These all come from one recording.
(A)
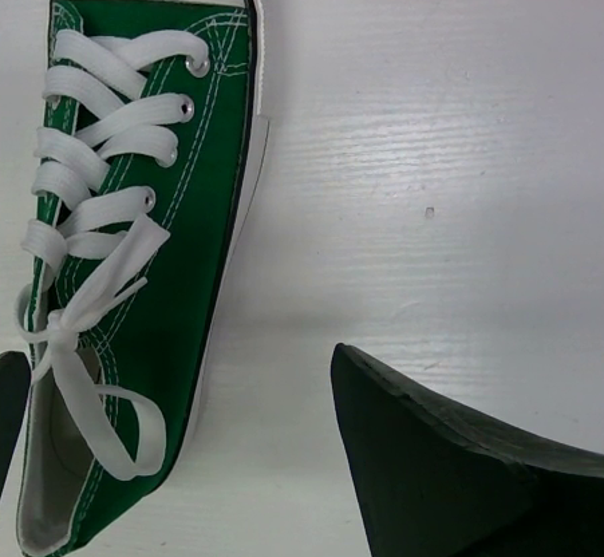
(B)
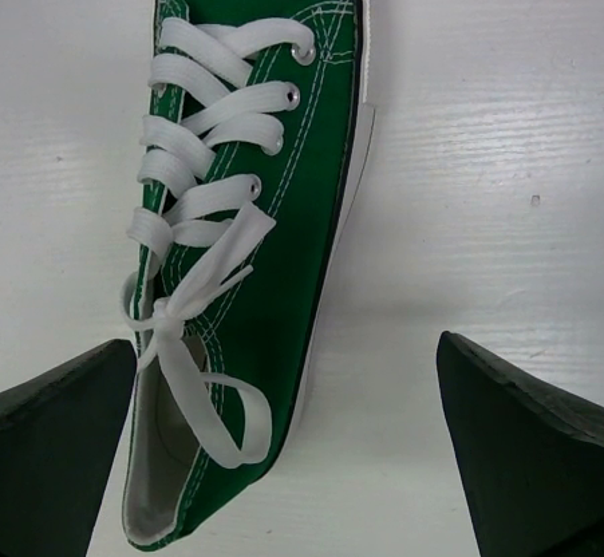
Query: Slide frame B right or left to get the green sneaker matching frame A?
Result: left
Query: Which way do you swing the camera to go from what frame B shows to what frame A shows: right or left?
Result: right
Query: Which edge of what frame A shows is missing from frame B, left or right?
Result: right
